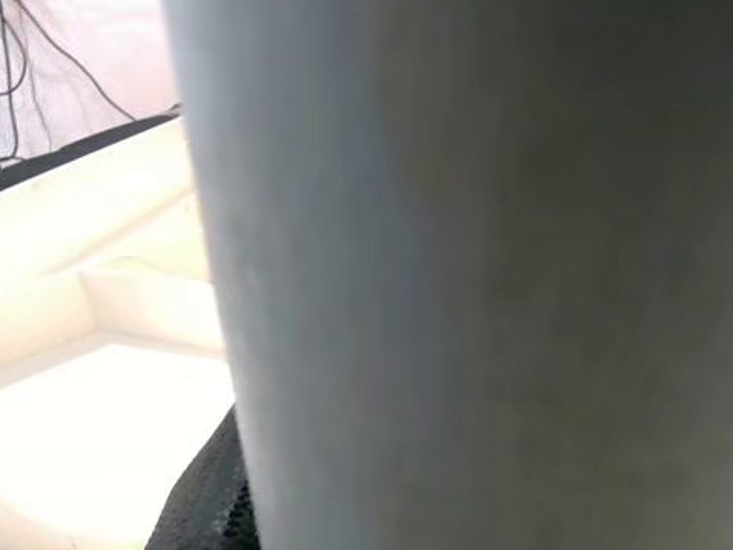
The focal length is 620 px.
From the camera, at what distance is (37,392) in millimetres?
257

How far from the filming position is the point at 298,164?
0.147 ft

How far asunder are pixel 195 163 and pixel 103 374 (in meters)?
0.238

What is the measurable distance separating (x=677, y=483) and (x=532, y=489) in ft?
0.040

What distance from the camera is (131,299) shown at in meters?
0.290

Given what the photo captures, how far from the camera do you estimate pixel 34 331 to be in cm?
28.5

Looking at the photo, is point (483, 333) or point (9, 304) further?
point (9, 304)

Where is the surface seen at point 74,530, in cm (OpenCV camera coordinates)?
(-7.6, 6.7, 16.5)

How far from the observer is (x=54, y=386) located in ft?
0.853

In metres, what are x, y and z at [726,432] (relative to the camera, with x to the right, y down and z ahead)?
(0.029, 0.013, 0.049)

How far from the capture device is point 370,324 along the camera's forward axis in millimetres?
48

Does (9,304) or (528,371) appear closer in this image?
(528,371)

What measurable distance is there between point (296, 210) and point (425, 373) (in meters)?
0.016

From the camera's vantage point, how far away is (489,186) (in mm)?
41

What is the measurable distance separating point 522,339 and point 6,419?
25.1cm

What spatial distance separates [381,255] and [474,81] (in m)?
0.014

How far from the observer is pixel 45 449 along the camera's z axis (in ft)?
0.738

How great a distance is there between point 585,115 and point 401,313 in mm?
19

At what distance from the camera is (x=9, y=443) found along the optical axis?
0.749ft

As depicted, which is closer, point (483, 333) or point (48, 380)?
point (483, 333)

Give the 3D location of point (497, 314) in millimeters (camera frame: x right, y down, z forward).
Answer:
(10, 3, 45)
